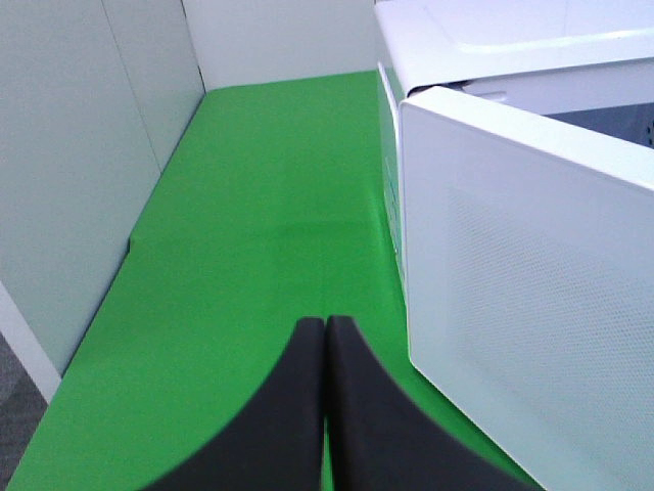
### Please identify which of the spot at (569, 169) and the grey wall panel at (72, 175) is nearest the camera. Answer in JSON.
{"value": "spot at (569, 169)"}

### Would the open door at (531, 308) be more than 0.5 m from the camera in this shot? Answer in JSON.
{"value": false}

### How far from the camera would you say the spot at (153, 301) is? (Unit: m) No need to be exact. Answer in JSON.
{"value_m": 0.63}

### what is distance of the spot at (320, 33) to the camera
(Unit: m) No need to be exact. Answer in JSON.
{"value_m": 1.17}

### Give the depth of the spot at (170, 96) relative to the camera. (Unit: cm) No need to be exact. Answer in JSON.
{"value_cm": 103}

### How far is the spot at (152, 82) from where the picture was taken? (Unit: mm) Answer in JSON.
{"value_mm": 940}

